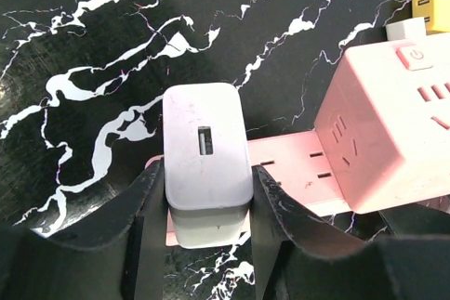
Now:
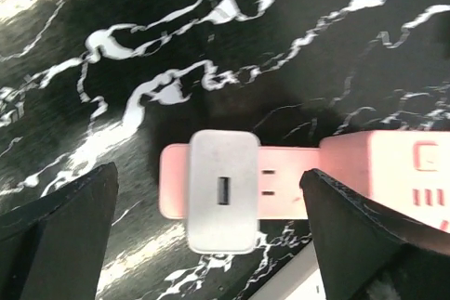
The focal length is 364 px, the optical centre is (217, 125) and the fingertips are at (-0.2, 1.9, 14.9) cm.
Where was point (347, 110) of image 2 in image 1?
[307, 127]
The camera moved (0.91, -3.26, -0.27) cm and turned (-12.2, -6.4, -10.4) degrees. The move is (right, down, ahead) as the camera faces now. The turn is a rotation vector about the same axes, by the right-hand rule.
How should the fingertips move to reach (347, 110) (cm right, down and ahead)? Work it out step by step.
Match in image 1: (307, 127)
Lens distortion: small
Corrected for the turn = (307, 127) rotated by (12.2, 6.4, 10.4) degrees = (359, 69)
Shift in y = 69 − 110 = -41 px
Pixels from centre = 69 − 125 = -56 px
Depth = (focal length × move down − pixels from centre × move ahead) ÷ shift = (364 × (-3.26) − (-56) × (-0.27)) ÷ (-41) = (-1186.64 − 15.12) ÷ (-41) = -1201.76 ÷ (-41) = 29.3 cm
Right of the camera = (x − centre x) × depth ÷ focal length = (347 − 217) × 29.3 ÷ 364 = 10.5 cm
Down from the camera = (y − centre y) × depth ÷ focal length = (110 − 125) × 29.3 ÷ 364 = -1.2 cm
Offset = (right, down, depth) − fingertips = (10.5, -1.2, 29.3) − (-0.2, 1.9, 14.9) = (10.7, -3.1, 14.4) cm
If I closed now, would that point be between the fingertips? no
